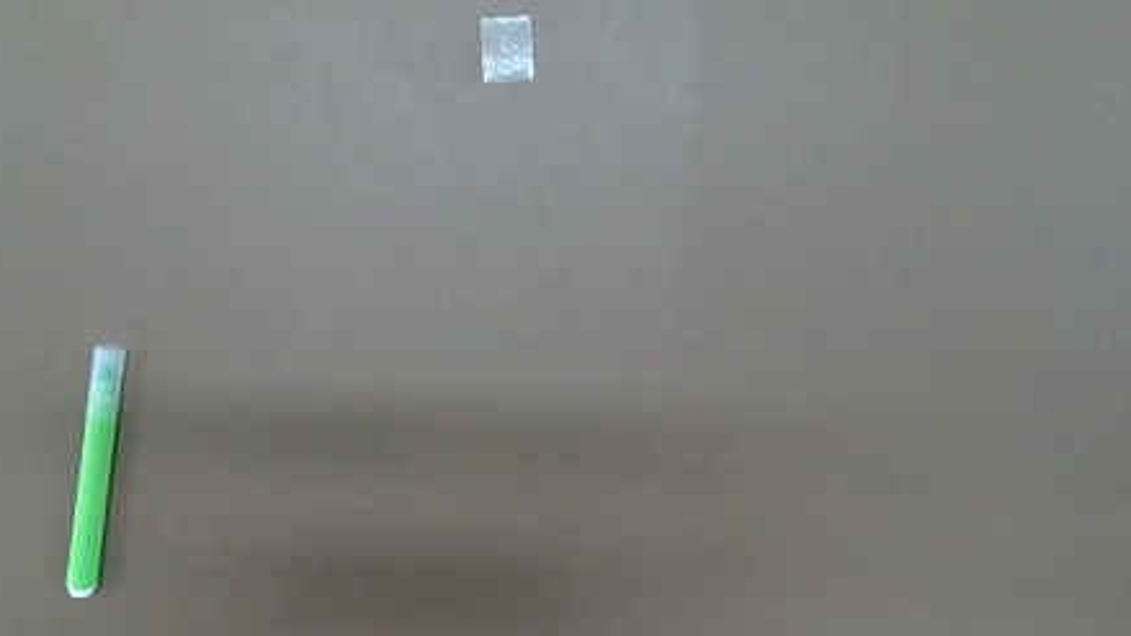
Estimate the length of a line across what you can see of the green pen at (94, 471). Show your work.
Real size: about 13.3 cm
Opposite edges: (80, 597), (110, 346)
Apparent size = sqrt((110 - 80)^2 + (597 - 346)^2) = 253 px
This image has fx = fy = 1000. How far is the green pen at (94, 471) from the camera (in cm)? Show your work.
Depth = focal length * real size / apparent size = 1000 * 13.3 / 253 = 52.6 cm
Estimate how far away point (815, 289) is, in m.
0.489
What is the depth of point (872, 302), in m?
0.489
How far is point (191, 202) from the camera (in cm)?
48.8
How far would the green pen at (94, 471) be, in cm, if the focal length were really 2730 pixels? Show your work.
Depth = focal length * real size / apparent size = 2730 * 13.3 / 253 = 143.5 cm
